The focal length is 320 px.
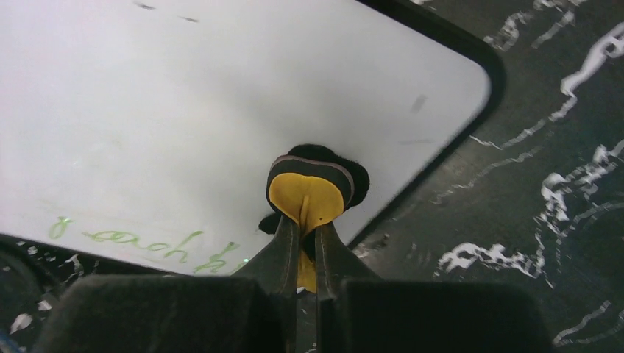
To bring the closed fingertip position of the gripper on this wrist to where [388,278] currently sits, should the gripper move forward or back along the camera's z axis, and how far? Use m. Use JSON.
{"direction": "forward", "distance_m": 0.080}

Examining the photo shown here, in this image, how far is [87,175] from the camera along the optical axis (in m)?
0.148

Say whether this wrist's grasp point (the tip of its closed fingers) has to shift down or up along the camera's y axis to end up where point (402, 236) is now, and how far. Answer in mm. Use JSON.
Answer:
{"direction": "down", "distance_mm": 22}

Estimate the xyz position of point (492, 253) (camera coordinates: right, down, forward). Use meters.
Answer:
(0.122, 0.050, 0.214)

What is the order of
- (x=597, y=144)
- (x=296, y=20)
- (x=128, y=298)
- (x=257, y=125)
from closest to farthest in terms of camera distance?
(x=128, y=298), (x=296, y=20), (x=257, y=125), (x=597, y=144)

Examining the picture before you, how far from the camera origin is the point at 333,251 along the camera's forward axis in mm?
97

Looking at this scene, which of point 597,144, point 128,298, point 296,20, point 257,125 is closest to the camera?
point 128,298

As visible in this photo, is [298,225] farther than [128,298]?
Yes

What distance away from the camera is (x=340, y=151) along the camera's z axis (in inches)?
5.05

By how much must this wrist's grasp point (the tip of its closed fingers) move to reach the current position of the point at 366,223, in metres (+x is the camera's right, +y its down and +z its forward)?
(0.036, 0.005, 0.015)

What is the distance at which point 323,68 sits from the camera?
10.3cm

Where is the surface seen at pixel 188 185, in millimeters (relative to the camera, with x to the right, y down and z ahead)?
(-59, 3, 150)

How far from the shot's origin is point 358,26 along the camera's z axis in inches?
3.70

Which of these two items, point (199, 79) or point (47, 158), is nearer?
point (199, 79)

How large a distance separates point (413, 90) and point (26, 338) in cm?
39.9

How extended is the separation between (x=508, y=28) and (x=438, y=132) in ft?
0.400

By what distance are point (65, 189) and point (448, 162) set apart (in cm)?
21.8

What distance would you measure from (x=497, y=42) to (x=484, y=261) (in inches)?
5.56

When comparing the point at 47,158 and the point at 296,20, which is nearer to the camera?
the point at 296,20

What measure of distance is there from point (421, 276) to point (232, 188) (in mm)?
152

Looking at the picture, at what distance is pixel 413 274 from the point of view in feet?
0.741

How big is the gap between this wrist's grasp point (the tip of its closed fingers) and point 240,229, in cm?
4.0

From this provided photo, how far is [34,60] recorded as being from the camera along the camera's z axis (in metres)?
0.109

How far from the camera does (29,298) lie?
288 millimetres

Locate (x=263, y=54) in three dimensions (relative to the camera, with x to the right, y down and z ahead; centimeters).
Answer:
(-1.6, -4.0, 10.2)

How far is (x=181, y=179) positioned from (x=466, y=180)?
0.173m

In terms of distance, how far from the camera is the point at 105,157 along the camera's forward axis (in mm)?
139
